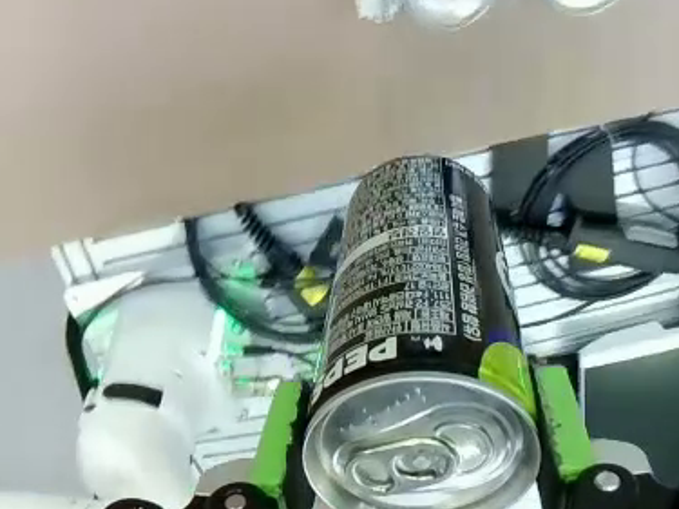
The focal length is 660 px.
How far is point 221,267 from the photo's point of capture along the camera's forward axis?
0.730m

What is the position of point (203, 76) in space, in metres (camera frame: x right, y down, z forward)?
(-0.105, -0.135, 0.483)

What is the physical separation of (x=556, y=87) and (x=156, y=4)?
1.031ft

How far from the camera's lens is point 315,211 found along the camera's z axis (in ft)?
2.308

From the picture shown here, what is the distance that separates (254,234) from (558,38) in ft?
1.237

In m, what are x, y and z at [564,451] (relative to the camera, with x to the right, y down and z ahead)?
(0.039, 0.035, 0.108)

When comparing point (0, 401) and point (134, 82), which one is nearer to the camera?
point (134, 82)

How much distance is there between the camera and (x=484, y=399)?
118mm

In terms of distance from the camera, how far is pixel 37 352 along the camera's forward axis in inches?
70.35

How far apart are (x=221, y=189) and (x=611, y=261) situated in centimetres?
42.5

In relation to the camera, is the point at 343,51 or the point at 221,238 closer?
the point at 343,51

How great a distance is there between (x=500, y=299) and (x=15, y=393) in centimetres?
207.5

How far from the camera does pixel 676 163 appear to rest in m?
0.668

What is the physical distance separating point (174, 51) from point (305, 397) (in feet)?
1.309

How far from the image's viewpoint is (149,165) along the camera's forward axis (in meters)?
0.522

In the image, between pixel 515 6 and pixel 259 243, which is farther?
pixel 259 243

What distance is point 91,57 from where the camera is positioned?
473 millimetres

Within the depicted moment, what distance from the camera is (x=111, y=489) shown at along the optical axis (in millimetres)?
541

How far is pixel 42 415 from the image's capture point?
75.38 inches

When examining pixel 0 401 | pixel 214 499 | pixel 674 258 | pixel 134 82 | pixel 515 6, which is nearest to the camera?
pixel 214 499

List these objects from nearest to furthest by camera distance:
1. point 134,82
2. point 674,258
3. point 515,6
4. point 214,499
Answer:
1. point 214,499
2. point 515,6
3. point 134,82
4. point 674,258

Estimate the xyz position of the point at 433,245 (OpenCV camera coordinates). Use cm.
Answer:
(2.3, -0.2, 15.6)

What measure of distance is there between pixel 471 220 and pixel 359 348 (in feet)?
0.195
